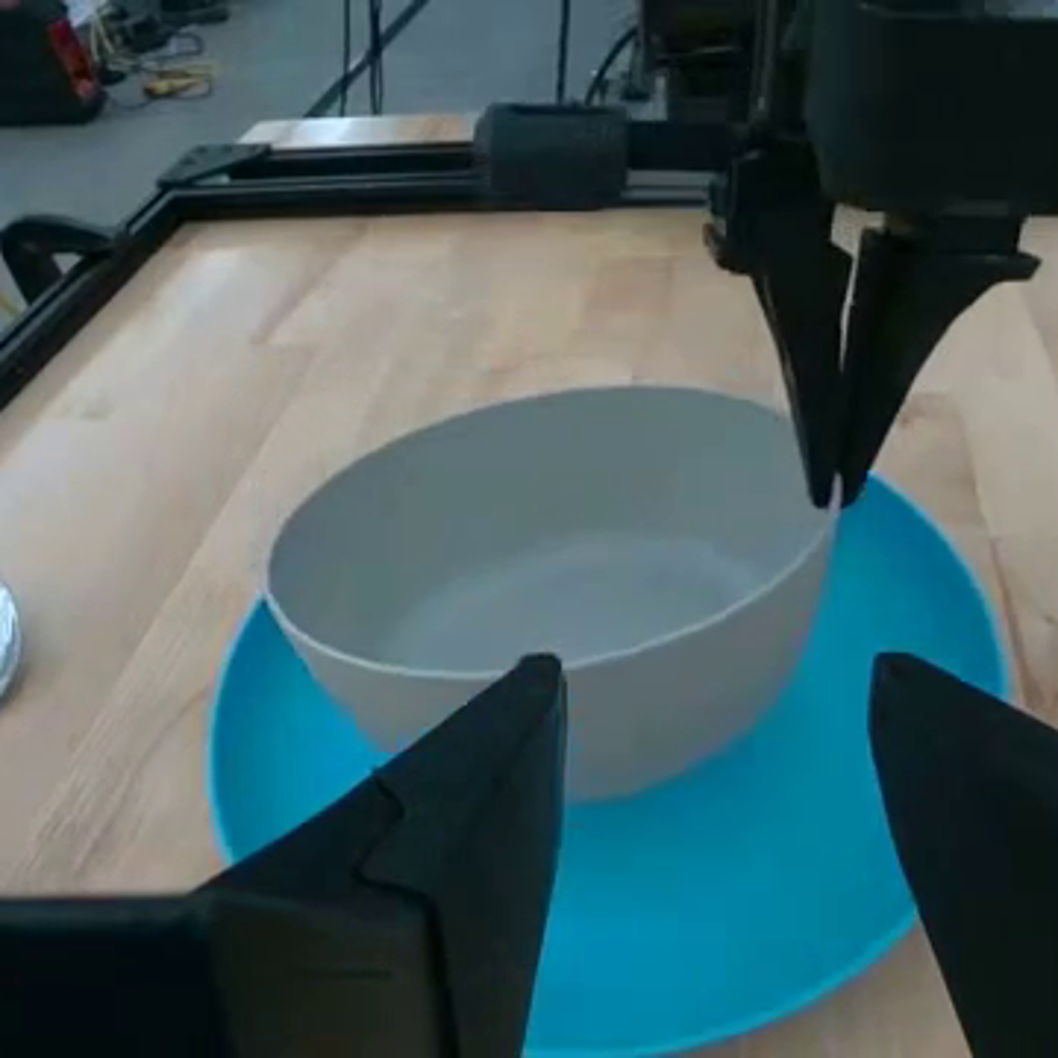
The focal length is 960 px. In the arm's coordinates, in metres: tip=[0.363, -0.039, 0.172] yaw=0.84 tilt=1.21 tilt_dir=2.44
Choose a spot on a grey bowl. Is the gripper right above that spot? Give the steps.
Grey bowl: pixel (545, 601)
Spot straight below the gripper: below the image
Gap right in the image: about -0.053 m
Gap up in the image: about 0.169 m
Image right, in the arm's axes = (cos(yaw), sin(yaw)) = (cos(0.84), sin(0.84)) = (0.667, 0.745)
Image up, in the arm's axes = (-sin(yaw), cos(yaw)) = (-0.745, 0.667)
Move = gap right * image right + gap up * image up = -0.053 * (0.667, 0.745) + 0.169 * (-0.745, 0.667) = (-0.161, 0.073) m
Target = tip + move = (0.363, -0.039) + (-0.161, 0.073) = (0.202, 0.034) m
Length of the move = sqrt((-0.161)^2 + 0.073^2) = 0.177 m
Lined up (within 0.02 m)? 0.177 >= 0.02, so no
